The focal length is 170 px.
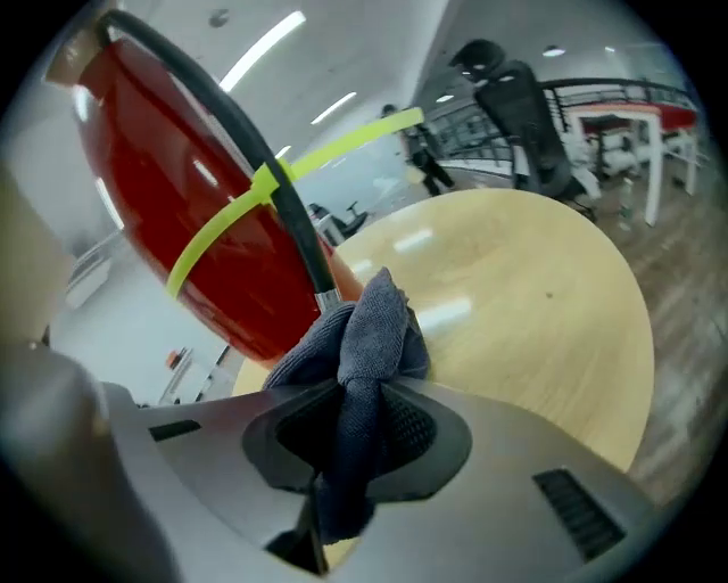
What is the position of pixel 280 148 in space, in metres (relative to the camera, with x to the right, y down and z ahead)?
(-2.626, -4.589, 4.384)

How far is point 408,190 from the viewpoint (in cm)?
410.0

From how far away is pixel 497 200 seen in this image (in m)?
0.209

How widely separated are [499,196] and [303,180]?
648.8 cm

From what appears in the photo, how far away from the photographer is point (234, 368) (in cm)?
233.4

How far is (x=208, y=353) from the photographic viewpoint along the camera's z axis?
2844 millimetres

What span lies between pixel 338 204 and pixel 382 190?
5.115ft

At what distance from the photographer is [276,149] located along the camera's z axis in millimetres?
4376

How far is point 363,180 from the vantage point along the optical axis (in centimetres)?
492.3

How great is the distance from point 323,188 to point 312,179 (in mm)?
504

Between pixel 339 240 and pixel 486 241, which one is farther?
pixel 339 240

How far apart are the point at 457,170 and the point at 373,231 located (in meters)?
4.210

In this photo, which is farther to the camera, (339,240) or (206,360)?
(206,360)

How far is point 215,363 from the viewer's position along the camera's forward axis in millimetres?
2888

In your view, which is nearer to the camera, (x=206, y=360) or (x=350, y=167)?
(x=206, y=360)

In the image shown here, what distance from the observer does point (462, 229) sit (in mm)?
217

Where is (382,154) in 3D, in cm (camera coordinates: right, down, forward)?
(65.2, -404.0, 436.0)
